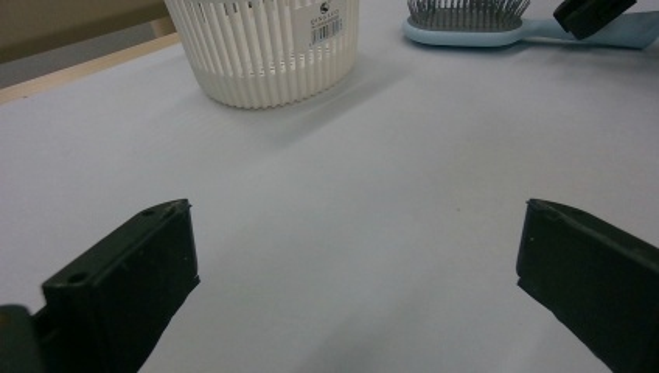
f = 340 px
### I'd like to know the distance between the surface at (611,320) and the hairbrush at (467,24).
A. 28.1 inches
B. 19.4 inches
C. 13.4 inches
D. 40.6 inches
C

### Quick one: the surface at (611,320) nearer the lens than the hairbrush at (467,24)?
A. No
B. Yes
B

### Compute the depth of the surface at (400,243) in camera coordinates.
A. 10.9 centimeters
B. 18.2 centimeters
B

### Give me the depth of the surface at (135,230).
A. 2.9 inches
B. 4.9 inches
A

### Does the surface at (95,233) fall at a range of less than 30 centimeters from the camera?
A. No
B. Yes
B

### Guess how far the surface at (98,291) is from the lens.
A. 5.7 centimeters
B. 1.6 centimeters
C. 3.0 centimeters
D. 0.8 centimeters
A

